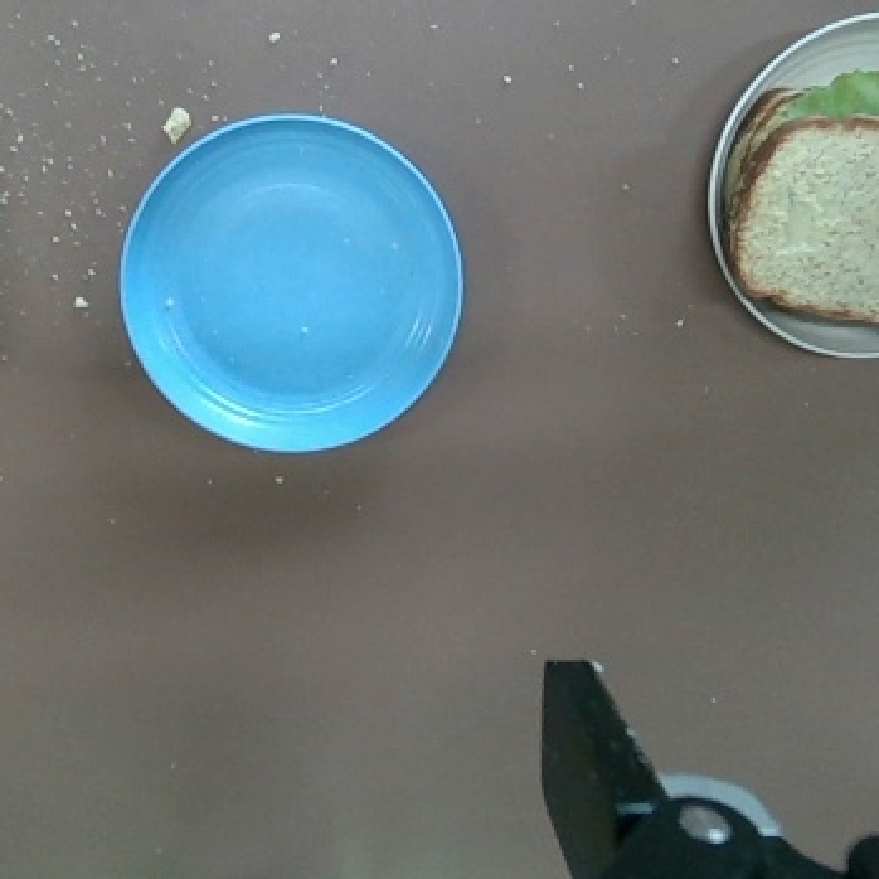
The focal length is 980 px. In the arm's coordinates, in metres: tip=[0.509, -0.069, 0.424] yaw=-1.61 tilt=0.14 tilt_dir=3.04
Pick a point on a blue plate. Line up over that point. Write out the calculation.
Blue plate: pixel (293, 265)
Going straight down, the gripper lands at: (309, 258)
Offset right in the picture ≈ -0.010 m
Offset up in the picture ≈ -0.004 m
Picture right, in the arm's axes = (cos(yaw), sin(yaw)) = (cos(-1.61), sin(-1.61)) = (-0.039, -0.999)
Picture up, in the arm's axes = (-sin(yaw), cos(yaw)) = (0.999, -0.039)
Move = offset right × picture right + offset up × picture up = -0.010 × (-0.039, -0.999) + (-0.004) × (0.999, -0.039) = (-0.004, 0.010) m
Target = tip + move = (0.509, -0.069) + (-0.004, 0.010) = (0.505, -0.059) m
Distance to move = √((-0.004)² + 0.010²) = 0.011 m
Lined up to begin with (within 0.02 m)? 0.011 < 0.02, so yes
